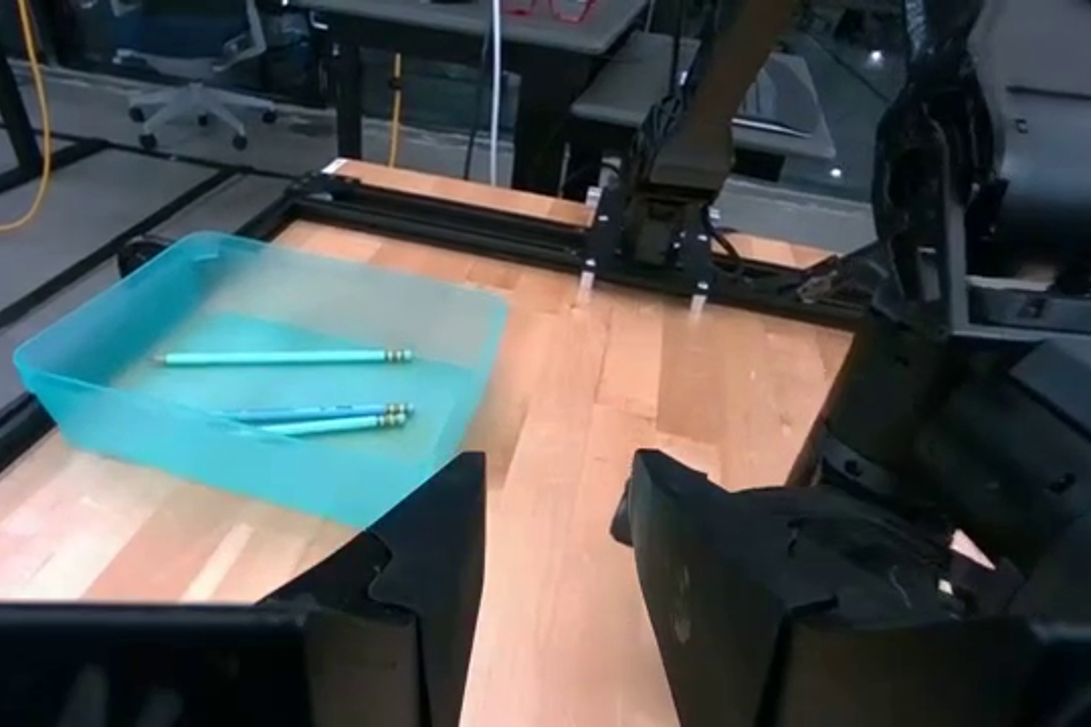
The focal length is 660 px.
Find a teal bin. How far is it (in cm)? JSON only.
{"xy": [235, 293], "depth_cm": 53.1}
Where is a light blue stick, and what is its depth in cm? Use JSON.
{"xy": [390, 354], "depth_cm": 51.4}
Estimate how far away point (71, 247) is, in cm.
240.1
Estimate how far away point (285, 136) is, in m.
3.491
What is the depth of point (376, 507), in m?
0.368
